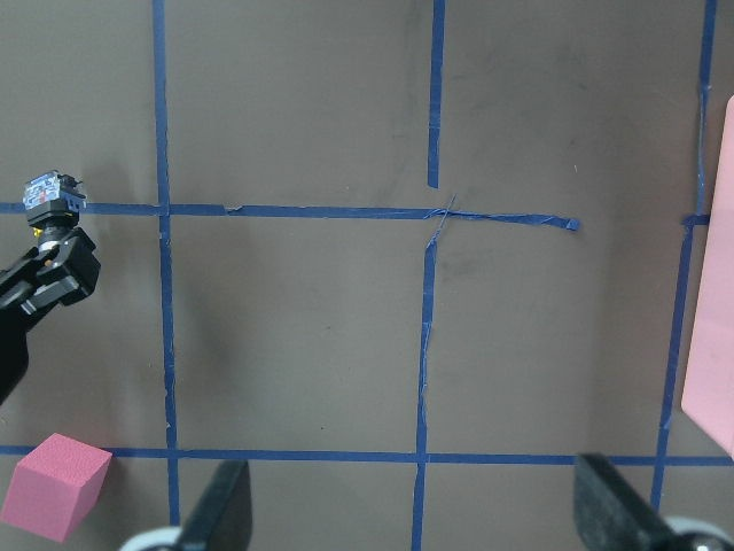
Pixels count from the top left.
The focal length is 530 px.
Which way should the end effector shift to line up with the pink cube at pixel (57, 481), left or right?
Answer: Left.
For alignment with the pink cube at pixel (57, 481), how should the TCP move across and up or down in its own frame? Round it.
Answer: 0.28 m to the left and 0.15 m down.
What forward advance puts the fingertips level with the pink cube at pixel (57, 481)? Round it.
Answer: 0.28 m.
